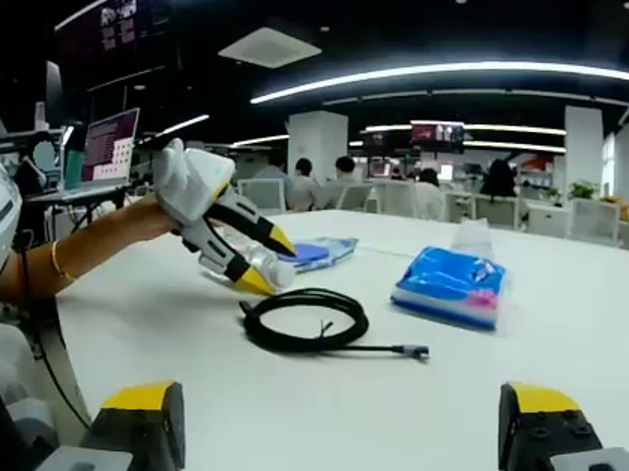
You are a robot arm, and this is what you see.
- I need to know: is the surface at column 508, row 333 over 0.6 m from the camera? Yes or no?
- No
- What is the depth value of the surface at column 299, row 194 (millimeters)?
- Around 3399 mm
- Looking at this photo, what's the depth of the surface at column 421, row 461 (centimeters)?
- Around 14.3 cm
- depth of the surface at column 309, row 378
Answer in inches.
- Around 9.2 in
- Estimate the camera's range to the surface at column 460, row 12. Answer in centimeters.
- Around 239.8 cm
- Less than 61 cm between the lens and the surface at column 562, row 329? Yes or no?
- Yes
